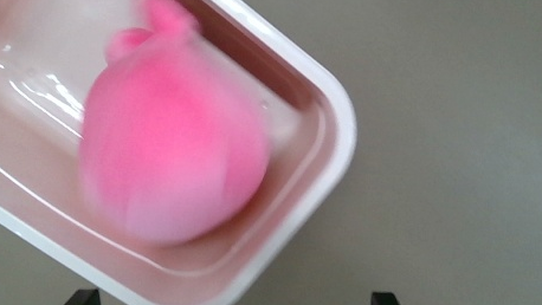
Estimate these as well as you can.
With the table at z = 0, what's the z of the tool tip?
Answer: 323 mm
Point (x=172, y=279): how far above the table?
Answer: 96 mm
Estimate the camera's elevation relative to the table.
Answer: 472 mm
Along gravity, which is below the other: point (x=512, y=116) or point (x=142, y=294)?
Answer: Point (x=512, y=116)
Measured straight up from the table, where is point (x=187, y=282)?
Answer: 104 mm
